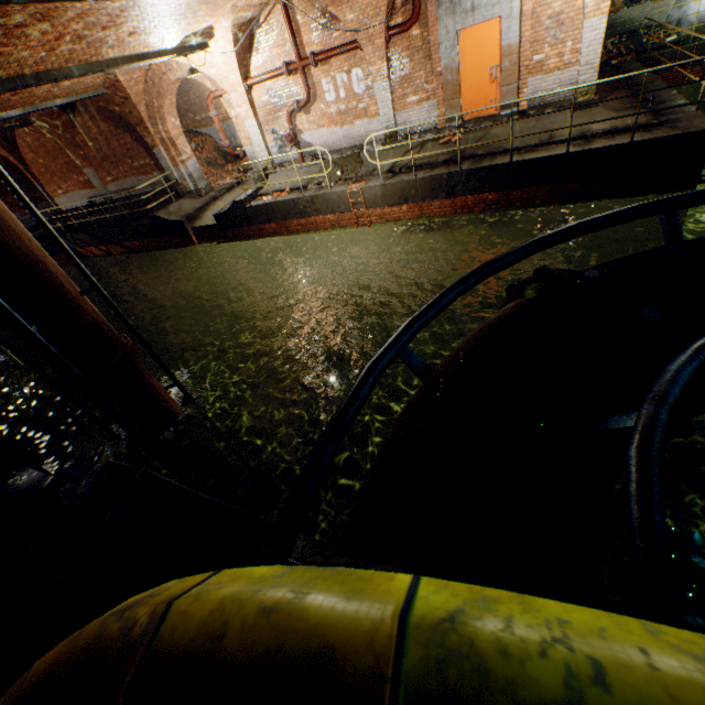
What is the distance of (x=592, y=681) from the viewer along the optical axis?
49 centimetres

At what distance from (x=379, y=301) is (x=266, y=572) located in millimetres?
13148

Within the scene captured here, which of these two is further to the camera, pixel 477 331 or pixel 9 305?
pixel 9 305

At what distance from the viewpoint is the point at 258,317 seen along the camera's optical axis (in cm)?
1598

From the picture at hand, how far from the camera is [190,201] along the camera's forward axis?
1555 centimetres

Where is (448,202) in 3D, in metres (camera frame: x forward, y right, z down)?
(10.26, 2.80, -4.38)

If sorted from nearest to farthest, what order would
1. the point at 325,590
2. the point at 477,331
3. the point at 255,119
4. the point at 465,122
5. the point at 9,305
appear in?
1. the point at 325,590
2. the point at 477,331
3. the point at 9,305
4. the point at 465,122
5. the point at 255,119

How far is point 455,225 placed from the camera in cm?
1065

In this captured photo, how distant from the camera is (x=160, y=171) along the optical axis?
15.7 m

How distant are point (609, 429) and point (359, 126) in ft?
42.9

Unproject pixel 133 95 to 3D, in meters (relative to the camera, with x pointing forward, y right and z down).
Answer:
(13.04, -8.09, -9.51)

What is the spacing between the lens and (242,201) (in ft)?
41.1

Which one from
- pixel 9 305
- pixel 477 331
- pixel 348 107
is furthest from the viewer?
pixel 348 107

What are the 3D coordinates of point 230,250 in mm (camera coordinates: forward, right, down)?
(14773, -5101, -4270)

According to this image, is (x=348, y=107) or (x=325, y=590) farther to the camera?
(x=348, y=107)

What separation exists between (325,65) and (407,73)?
259cm

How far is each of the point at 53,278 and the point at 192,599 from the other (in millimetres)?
5843

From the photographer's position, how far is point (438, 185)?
9.98 metres

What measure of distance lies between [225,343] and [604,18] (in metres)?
15.7

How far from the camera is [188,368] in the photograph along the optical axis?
51.3 ft

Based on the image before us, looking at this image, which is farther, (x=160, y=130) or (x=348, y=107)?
(x=160, y=130)

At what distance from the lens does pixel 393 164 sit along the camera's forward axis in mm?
11227

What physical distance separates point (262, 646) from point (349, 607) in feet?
0.53
